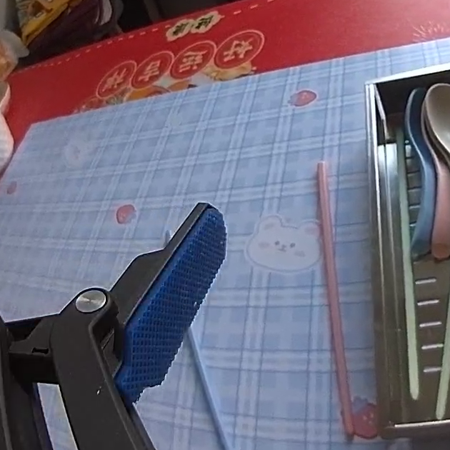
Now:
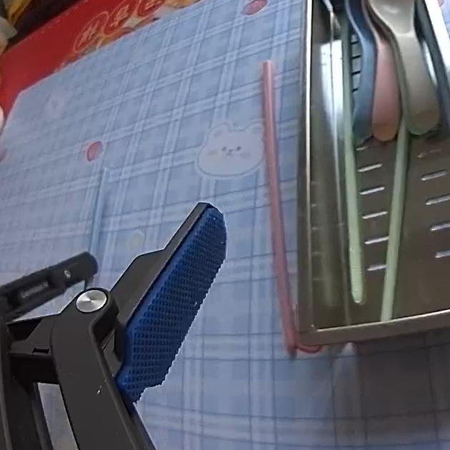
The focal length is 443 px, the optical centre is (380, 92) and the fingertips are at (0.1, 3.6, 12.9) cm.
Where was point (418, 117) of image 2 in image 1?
out of view
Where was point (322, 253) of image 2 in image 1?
[383, 356]
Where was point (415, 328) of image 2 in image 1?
out of view
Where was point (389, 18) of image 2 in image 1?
out of view
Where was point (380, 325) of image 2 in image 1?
[436, 424]
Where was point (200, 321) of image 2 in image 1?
[253, 404]
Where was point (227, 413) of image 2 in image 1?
out of view
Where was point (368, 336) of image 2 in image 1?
[424, 431]
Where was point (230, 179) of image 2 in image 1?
[284, 274]
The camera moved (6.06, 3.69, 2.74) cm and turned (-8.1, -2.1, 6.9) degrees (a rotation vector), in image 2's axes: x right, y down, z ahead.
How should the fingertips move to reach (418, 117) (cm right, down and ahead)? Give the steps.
Same point in image 1: out of view, so can't triangulate
Depth by eye ≈ 25.8 cm
Right of the camera = (x - centre x) * depth / focal length = (418 - 380) * 25.8 / 443 = 2.2 cm
Down from the camera = (y - centre y) * depth / focal length = (117 - 92) * 25.8 / 443 = 1.5 cm
From the fingertips = (right, down, depth) - fingertips = (2.2, 1.5, 25.8) - (0.1, 3.6, 12.9) = (2.1, -2.1, 12.9) cm
Between the fingers? no
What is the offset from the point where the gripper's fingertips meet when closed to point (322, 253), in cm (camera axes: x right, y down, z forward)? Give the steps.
Same point in image 1: (383, 356)
Lens distortion: too large to triangulate
Depth by eye ≈ 21.2 cm
Right of the camera ≈ -2.9 cm
Down from the camera ≈ 8.1 cm
From the fingertips = (right, down, depth) - fingertips = (-2.9, 8.1, 21.2) - (0.1, 3.6, 12.9) = (-3.0, 4.5, 8.3) cm
Between the fingers? no
